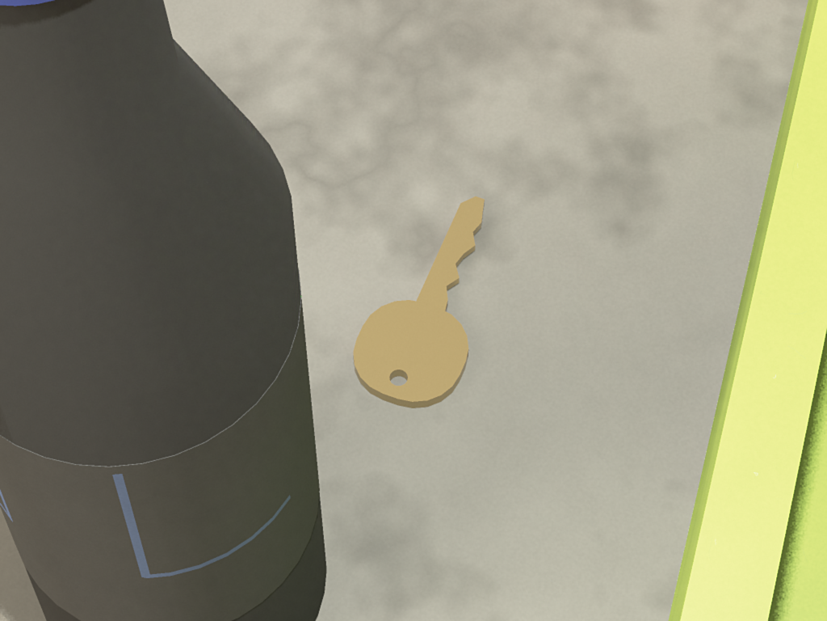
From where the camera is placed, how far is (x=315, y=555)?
0.435 meters

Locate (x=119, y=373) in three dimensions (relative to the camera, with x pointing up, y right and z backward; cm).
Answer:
(-0.9, -4.3, -32.4)

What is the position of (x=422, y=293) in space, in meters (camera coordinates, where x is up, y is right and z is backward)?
(0.004, 0.002, -0.492)

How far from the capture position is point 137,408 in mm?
332

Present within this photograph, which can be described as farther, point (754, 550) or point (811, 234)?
point (811, 234)

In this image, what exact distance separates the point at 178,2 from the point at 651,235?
0.130 m

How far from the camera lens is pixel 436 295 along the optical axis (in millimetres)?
492

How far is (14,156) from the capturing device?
0.297 m

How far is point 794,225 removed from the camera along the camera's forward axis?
1.191 ft

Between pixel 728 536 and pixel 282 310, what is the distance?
77mm

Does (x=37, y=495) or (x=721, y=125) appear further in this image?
(x=721, y=125)

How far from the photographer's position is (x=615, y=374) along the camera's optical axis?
1.591 feet

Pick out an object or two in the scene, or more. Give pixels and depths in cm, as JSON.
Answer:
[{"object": "key", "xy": [421, 329], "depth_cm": 48.7}]

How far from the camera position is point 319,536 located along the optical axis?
43.5cm

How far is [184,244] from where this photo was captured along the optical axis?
1.036ft

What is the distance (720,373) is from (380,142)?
9.7 cm

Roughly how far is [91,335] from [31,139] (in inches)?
1.47
